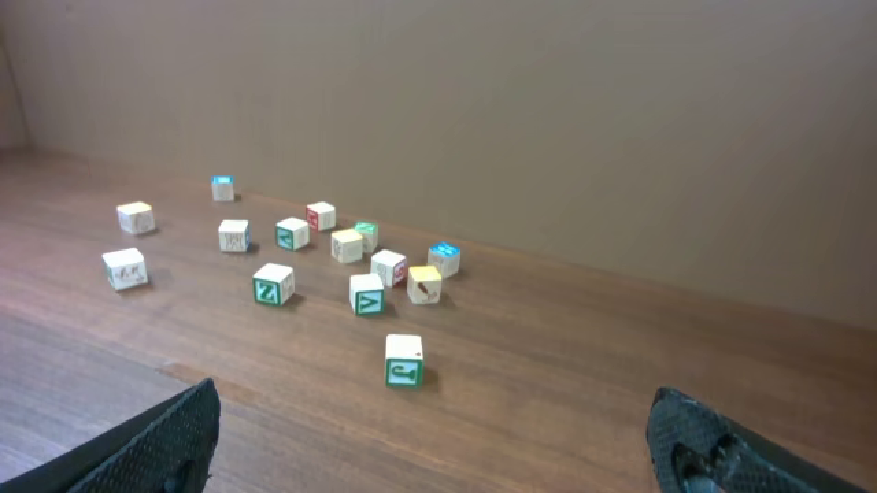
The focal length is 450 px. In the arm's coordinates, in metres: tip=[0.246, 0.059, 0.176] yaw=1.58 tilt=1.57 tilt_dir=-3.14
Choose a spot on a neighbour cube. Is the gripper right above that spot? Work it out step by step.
Neighbour cube: at (366, 286)
Where the gripper would land: below the picture
Error right in the picture ≈ -0.051 m
Error up in the picture ≈ 0.313 m
Picture right, in the arm's axes = (cos(yaw), sin(yaw)) = (cos(1.58), sin(1.58)) = (-0.009, 1.000)
Picture up, in the arm's axes = (-sin(yaw), cos(yaw)) = (-1.000, -0.009)
Move = error right * picture right + error up * picture up = -0.051 * (-0.009, 1.000) + 0.313 * (-1.000, -0.009) = (-0.313, -0.054) m
New position = tip + move = (0.246, 0.059) + (-0.313, -0.054) = (-0.067, 0.005) m
Length of the move = sqrt((-0.313)^2 + (-0.054)^2) = 0.318 m
Lined up (within 0.02 m)? 0.318 >= 0.02, so no
